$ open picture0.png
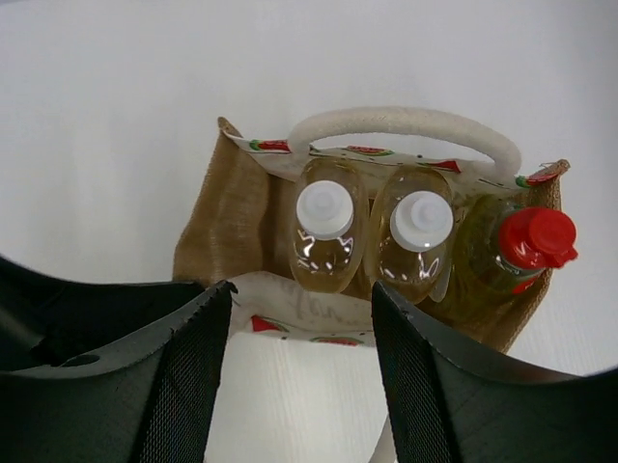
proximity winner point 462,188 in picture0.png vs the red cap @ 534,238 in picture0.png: red cap @ 534,238 in picture0.png
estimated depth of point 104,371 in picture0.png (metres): 0.06
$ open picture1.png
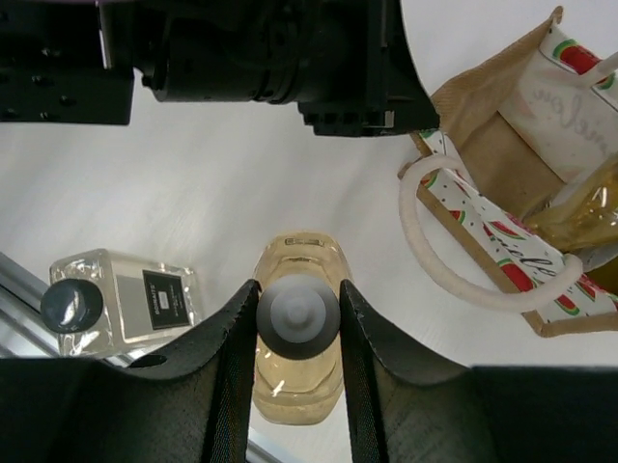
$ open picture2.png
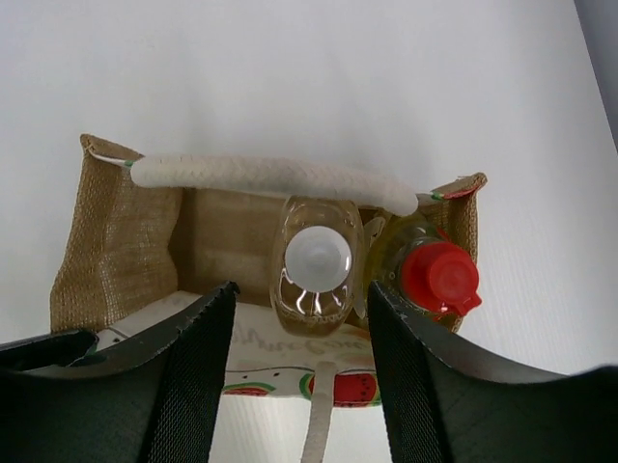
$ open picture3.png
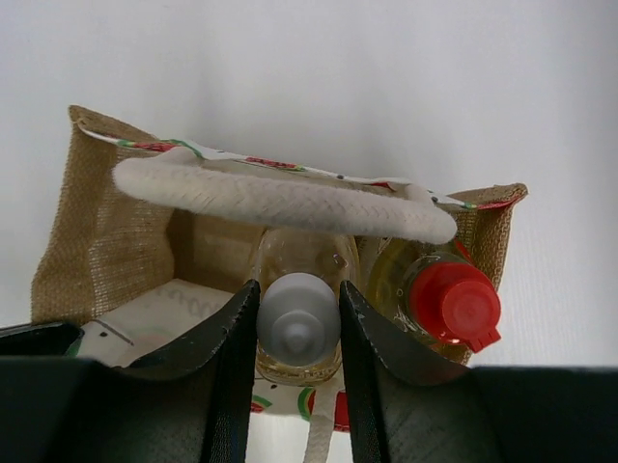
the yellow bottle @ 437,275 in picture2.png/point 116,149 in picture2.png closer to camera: yellow bottle @ 437,275 in picture2.png
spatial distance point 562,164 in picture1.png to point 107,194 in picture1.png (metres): 0.49
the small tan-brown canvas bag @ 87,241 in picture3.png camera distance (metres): 0.20
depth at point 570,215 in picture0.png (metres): 0.37
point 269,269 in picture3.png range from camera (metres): 0.15
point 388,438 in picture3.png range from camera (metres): 0.06
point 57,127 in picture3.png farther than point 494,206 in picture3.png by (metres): 0.15
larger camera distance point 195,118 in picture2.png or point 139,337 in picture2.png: point 195,118 in picture2.png
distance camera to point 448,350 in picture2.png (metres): 0.08
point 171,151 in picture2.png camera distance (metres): 0.35
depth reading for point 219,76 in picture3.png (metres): 0.33
